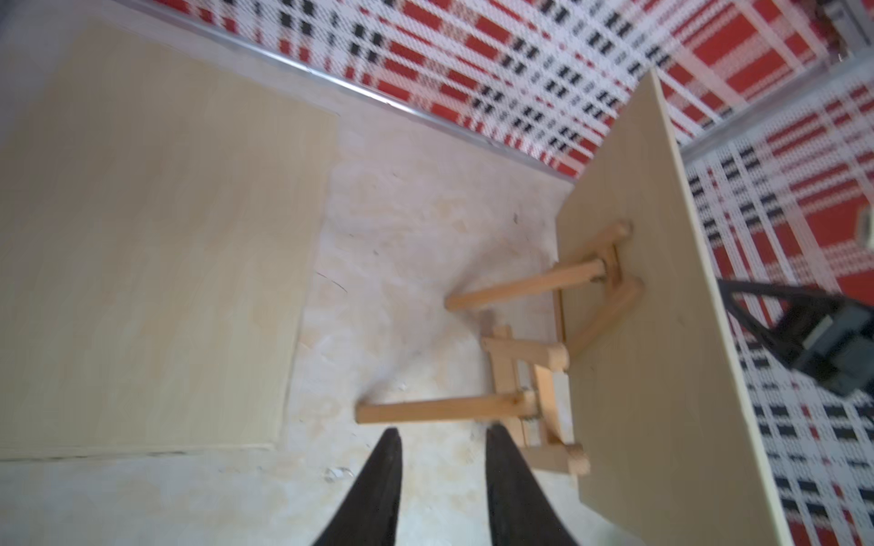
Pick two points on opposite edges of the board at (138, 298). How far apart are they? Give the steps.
Physical span: about 46.0 cm
Endpoints: (108, 453), (186, 56)
Span in the image = sqrt((186 - 108)^2 + (453 - 56)^2) = 405 px
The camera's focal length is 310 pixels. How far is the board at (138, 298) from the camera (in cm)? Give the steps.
Distance = focal length * physical span / span in the image = 310 * 46.0 / 405 = 35.2 cm
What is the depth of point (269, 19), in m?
0.49
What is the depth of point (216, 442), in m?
0.31
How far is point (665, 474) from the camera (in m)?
0.28
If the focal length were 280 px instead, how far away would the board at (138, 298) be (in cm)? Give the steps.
Distance = focal length * physical span / span in the image = 280 * 46.0 / 405 = 31.8 cm
